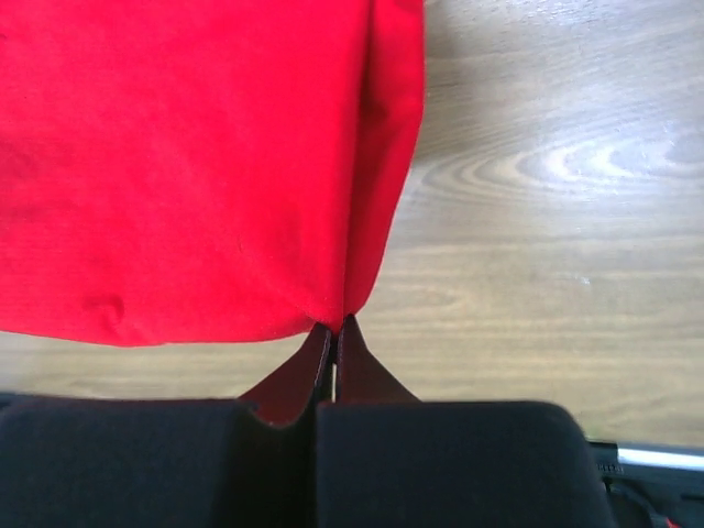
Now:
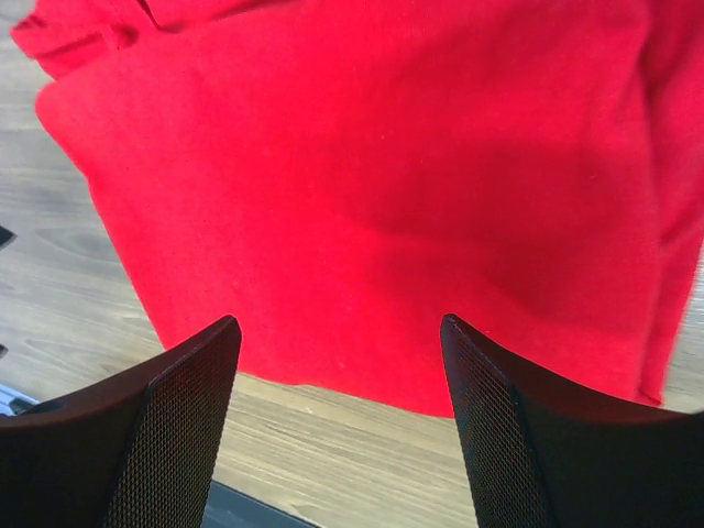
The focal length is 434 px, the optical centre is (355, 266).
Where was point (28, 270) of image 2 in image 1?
out of view
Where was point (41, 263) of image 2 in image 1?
out of view
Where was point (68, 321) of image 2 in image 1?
out of view
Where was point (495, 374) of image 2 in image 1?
on the gripper
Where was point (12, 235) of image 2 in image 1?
out of view
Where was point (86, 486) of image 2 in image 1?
on the gripper
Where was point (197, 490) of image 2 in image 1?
on the gripper
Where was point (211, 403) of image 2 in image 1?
on the gripper
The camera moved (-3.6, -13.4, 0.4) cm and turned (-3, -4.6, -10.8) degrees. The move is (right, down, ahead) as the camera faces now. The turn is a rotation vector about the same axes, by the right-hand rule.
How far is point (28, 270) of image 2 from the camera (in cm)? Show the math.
Same point in image 1: out of view, so can't triangulate
Estimated depth ≈ 37.4 cm
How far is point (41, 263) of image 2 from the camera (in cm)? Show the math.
Same point in image 1: out of view, so can't triangulate
Estimated depth ≈ 35.8 cm
